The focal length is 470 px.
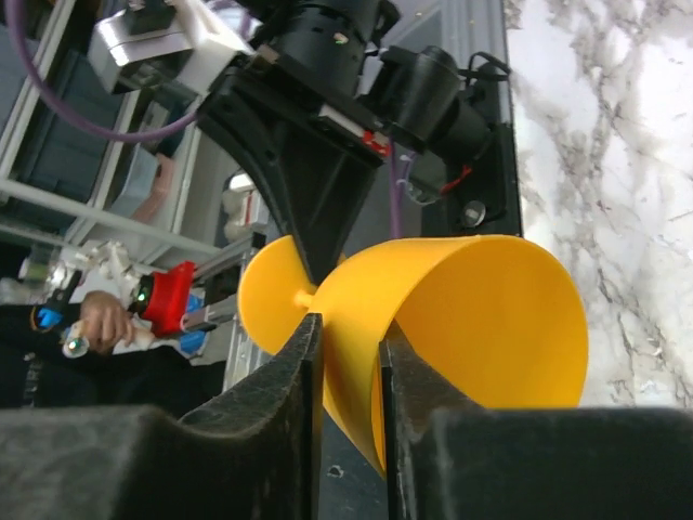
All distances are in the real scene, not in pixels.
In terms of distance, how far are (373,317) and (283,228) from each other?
0.162m

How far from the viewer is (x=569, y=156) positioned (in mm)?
422

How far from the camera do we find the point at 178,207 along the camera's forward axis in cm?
211.4

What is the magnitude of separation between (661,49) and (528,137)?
0.130m

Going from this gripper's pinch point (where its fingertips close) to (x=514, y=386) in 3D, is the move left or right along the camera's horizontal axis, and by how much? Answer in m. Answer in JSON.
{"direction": "right", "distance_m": 0.061}

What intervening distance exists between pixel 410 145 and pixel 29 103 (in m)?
1.883

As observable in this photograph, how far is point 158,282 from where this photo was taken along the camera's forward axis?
1.032 m

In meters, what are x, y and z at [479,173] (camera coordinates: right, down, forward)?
(0.143, -0.092, 0.496)

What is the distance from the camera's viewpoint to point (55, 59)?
1.908m

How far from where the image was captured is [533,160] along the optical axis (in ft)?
1.489

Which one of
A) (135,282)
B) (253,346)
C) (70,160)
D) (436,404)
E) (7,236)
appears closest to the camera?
(436,404)

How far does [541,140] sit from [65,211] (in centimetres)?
187.0

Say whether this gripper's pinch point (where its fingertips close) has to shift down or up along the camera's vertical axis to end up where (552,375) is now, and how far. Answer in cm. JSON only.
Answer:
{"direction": "down", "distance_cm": 2.3}

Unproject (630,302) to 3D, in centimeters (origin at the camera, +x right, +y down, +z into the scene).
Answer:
(21.7, 3.3, 34.4)

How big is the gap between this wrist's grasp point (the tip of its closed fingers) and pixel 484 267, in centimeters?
5.4

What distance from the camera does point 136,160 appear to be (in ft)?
6.767

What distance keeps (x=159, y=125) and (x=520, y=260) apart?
2338 mm

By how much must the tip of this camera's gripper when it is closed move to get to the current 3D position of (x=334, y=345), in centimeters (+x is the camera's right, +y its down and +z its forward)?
(-0.7, 0.5, -1.2)

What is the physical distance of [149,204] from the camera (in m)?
2.091

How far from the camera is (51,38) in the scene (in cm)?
191.9

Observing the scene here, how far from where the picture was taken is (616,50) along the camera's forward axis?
414 millimetres

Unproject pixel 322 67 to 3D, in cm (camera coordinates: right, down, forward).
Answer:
(-1.4, -11.1, 27.3)

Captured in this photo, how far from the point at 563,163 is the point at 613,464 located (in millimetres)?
450

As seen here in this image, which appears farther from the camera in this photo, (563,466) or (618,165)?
(618,165)

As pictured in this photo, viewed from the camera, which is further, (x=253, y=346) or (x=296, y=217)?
(x=253, y=346)

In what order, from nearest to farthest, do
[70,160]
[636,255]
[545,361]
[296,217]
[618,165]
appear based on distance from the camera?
[545,361]
[296,217]
[636,255]
[618,165]
[70,160]

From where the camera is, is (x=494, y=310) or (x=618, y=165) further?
(x=618, y=165)
